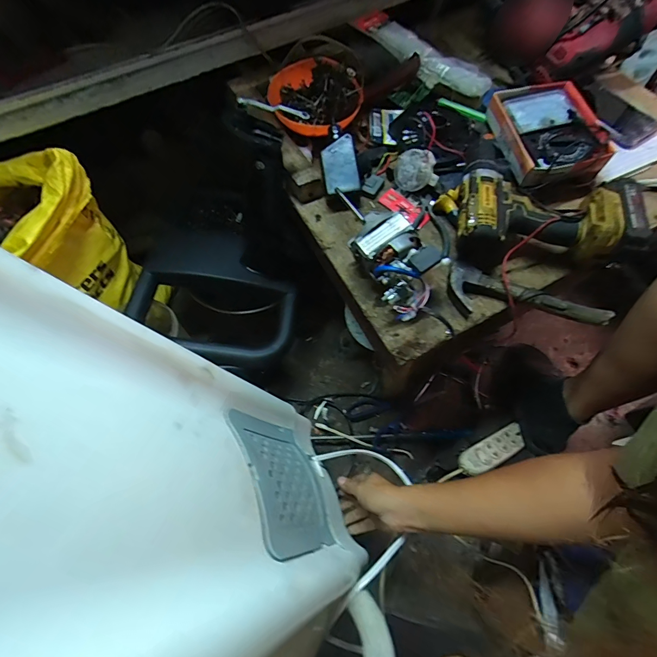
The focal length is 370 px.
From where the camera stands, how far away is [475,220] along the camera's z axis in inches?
18.22

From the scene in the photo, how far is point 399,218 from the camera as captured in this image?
467mm

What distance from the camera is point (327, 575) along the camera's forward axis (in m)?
0.377

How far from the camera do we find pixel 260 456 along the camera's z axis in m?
0.397

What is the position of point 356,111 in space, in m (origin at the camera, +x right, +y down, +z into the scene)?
(0.045, -0.354, 0.608)

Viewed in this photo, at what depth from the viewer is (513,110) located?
1.866 ft

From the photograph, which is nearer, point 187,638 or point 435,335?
point 187,638

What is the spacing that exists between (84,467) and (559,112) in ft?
2.346

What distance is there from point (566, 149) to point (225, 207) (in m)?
0.671

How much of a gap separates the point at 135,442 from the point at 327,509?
344mm

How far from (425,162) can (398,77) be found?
0.210m

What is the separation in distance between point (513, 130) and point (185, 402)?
57.3 centimetres

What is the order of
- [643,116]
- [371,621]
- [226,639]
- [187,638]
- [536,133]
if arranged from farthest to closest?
[643,116]
[536,133]
[371,621]
[226,639]
[187,638]

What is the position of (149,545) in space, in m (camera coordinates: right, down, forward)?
(-0.099, 0.120, 0.206)

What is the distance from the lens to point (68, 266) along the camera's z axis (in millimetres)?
608

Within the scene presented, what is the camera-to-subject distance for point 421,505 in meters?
0.463

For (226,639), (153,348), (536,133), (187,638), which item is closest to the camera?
(187,638)

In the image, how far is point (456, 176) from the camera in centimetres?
58.4

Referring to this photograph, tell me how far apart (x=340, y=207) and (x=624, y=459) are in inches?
18.13

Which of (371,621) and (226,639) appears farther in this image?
(371,621)

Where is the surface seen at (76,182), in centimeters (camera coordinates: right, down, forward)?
(-38.7, -22.4, 57.5)

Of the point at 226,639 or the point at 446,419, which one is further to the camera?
the point at 446,419

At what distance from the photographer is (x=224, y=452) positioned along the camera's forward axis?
0.339 metres
